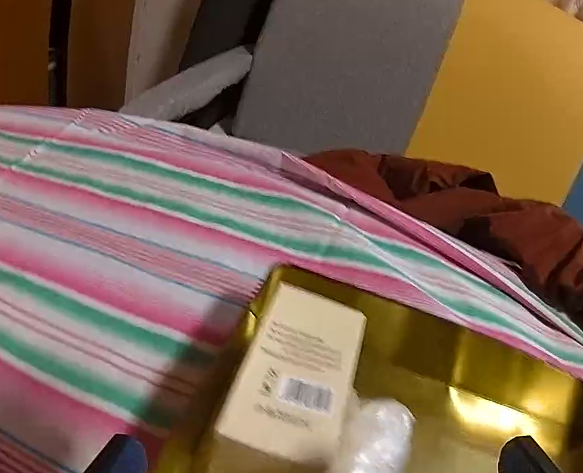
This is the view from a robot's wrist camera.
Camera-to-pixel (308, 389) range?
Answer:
The depth is 17.9 cm.
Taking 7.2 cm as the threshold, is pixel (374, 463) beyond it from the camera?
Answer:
Yes.
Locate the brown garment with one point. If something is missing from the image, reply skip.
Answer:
(531, 245)
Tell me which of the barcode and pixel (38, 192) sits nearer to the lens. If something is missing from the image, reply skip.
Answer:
The barcode is nearer the lens.
